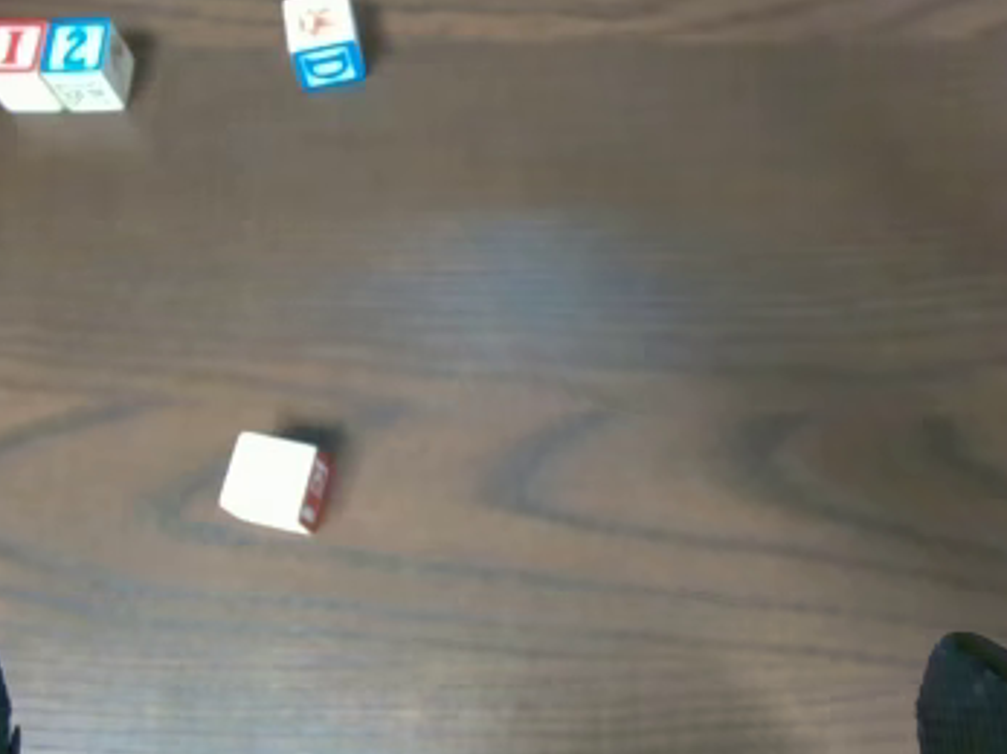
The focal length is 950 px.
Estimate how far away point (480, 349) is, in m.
0.395
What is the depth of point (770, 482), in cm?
36.7
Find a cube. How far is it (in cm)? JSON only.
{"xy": [274, 491], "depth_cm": 35.2}
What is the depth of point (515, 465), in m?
0.377
